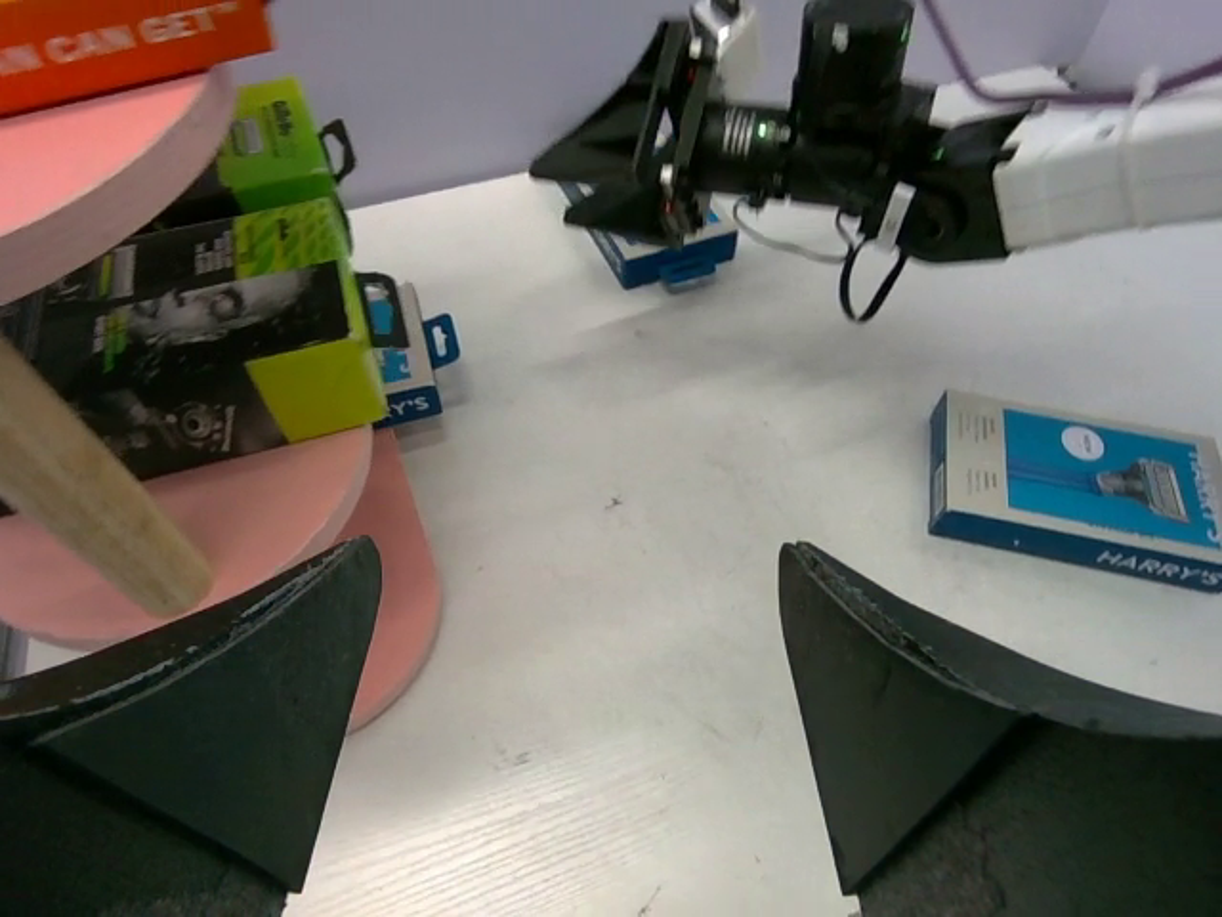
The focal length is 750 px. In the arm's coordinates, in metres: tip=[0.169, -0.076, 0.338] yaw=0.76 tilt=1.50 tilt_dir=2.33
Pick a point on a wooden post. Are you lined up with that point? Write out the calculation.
Wooden post: pixel (62, 478)
Where the gripper would land, going straight down: (604, 838)
Offset right in the picture ~ -0.155 m
Offset up in the picture ~ 0.047 m
Picture right, in the arm's axes = (cos(yaw), sin(yaw)) = (cos(0.76), sin(0.76)) = (0.725, 0.689)
Picture up, in the arm's axes = (-sin(yaw), cos(yaw)) = (-0.689, 0.725)
Move = offset right * picture right + offset up * picture up = -0.155 * (0.725, 0.689) + 0.047 * (-0.689, 0.725) = (-0.145, -0.073) m
New position = tip + move = (0.169, -0.076) + (-0.145, -0.073) = (0.024, -0.149) m
Length of the move = sqrt((-0.145)**2 + (-0.073)**2) = 0.162 m
Lined up (within 0.02 m)? 0.162 >= 0.02, so no
